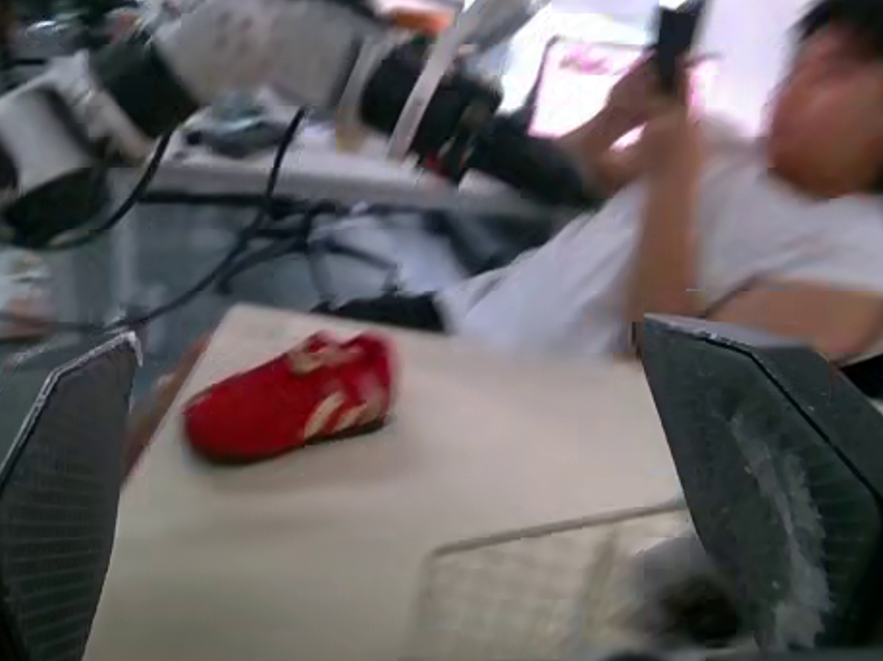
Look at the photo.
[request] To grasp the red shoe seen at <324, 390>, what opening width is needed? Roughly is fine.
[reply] 67 millimetres
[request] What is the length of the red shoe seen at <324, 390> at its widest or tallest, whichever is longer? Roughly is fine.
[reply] 157 millimetres
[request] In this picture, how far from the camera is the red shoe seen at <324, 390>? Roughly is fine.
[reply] 522 millimetres
